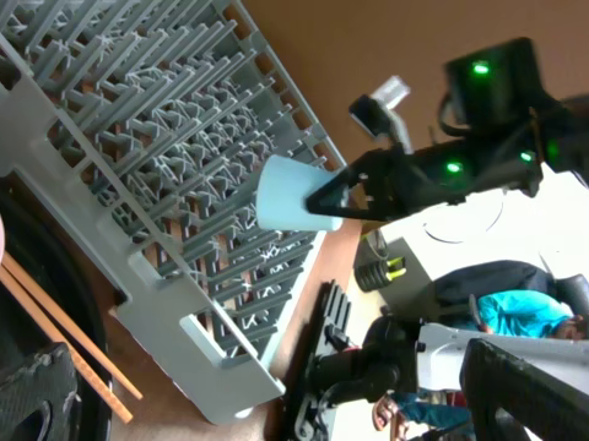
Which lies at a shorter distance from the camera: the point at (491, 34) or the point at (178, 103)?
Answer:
point at (178, 103)
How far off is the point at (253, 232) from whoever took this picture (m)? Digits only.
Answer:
0.547
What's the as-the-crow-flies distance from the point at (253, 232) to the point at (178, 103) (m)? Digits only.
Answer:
0.204
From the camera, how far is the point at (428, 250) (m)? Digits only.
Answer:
2.326
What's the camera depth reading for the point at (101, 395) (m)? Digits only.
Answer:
0.301
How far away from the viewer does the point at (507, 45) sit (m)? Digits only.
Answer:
0.336
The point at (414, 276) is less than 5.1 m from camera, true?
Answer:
yes
